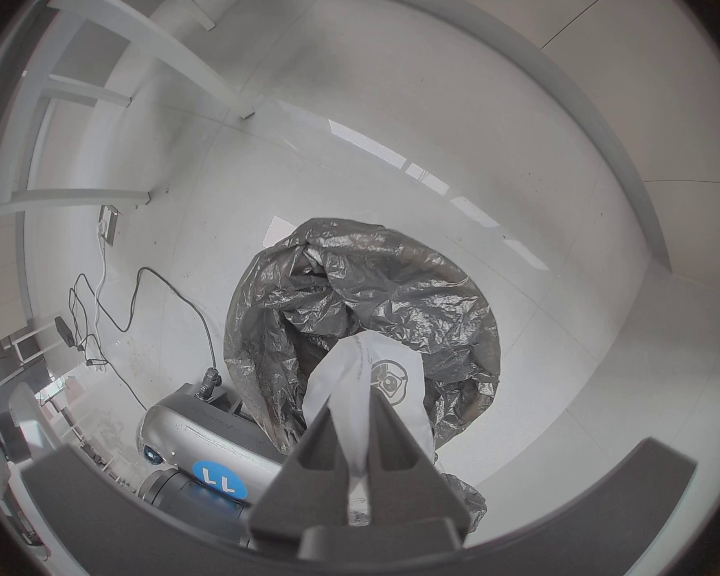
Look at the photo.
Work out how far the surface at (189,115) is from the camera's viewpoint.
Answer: about 296 mm
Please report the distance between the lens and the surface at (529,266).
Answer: about 377 mm
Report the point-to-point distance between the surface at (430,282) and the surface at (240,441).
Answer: about 361 mm
